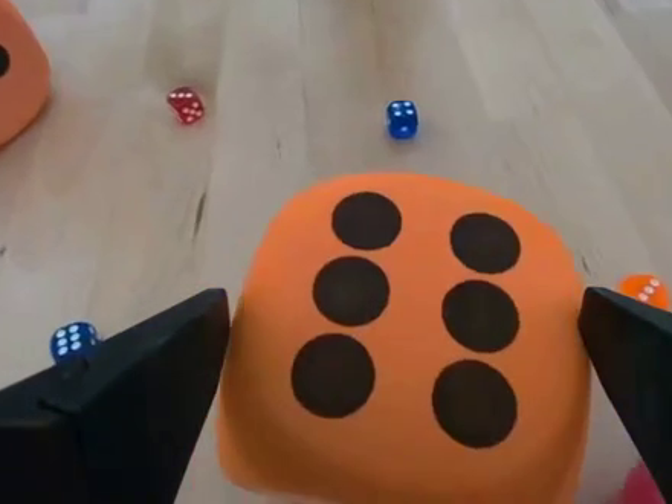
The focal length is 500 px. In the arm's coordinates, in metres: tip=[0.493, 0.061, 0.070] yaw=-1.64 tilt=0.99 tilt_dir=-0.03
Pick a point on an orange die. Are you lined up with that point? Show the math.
Orange die: pixel (403, 335)
Where the gripper would land if it went straight down: (412, 310)
Error right in the image ≈ -0.003 m
Error up in the image ≈ -0.007 m
Image right, in the arm's axes = (cos(yaw), sin(yaw)) = (cos(-1.64), sin(-1.64)) = (-0.069, -0.998)
Image up, in the arm's axes = (-sin(yaw), cos(yaw)) = (0.998, -0.069)
Move = error right × image right + error up × image up = -0.003 × (-0.069, -0.998) + (-0.007) × (0.998, -0.069) = (-0.007, 0.003) m
Target = tip + move = (0.493, 0.061) + (-0.007, 0.003) = (0.486, 0.064) m
Length of the move = √((-0.007)² + 0.003²) = 0.008 m
Lined up (within 0.02 m)? 0.008 < 0.02, so yes
